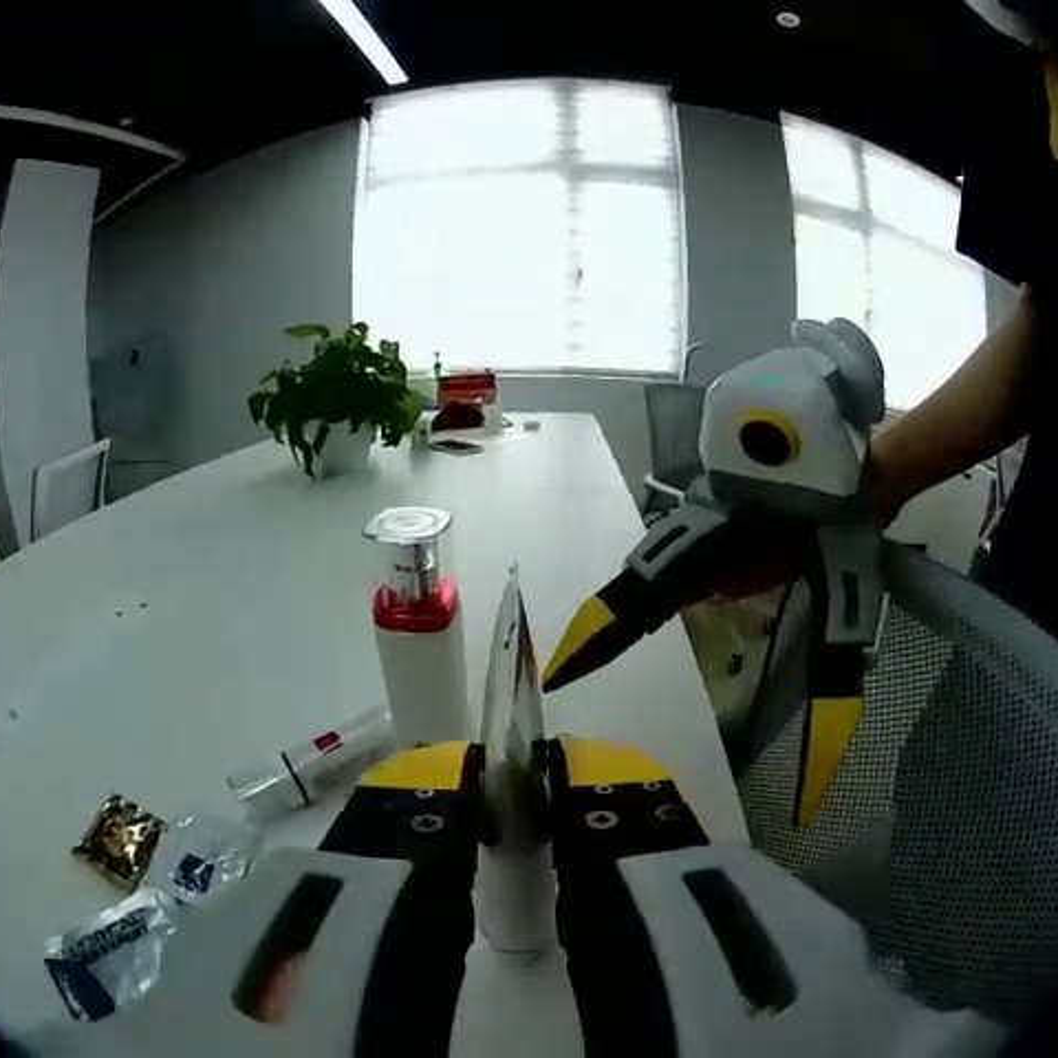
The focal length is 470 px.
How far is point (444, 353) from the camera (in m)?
2.402
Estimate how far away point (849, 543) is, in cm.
16.2
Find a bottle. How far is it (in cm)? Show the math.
Position in the image: (417, 596)
Endpoints: (374, 629), (460, 620)
Span in pixels = √((460 − 374)² + (629 − 620)²) = 86 px
True span ≈ 4.1 cm
Depth = focal length × true span / span in pixels = 470 × 4.1 / 86 = 22.4 cm
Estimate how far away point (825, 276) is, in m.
1.951
